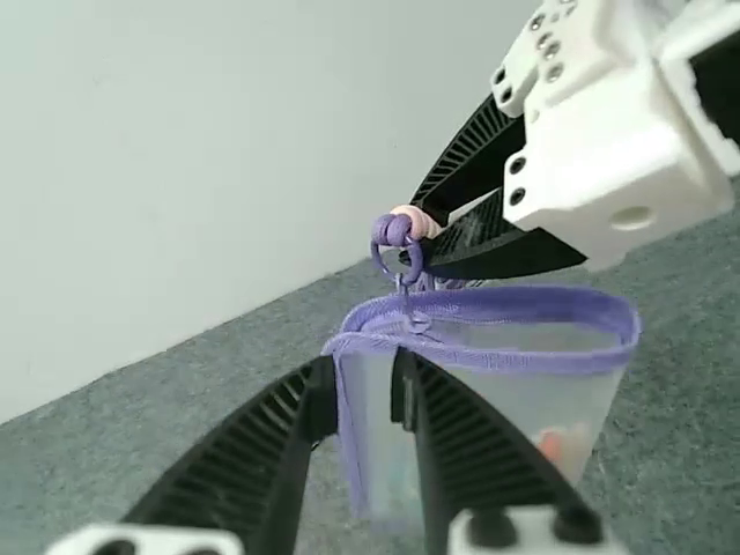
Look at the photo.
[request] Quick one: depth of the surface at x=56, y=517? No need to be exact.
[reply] I'd say 36 centimetres.
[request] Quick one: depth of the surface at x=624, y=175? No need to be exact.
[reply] I'd say 11 centimetres.
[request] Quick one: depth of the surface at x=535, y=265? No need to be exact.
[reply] I'd say 15 centimetres.
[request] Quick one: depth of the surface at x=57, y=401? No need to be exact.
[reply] I'd say 43 centimetres.
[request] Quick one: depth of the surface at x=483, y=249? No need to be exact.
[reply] I'd say 16 centimetres.
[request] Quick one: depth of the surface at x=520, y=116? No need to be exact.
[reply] I'd say 16 centimetres.
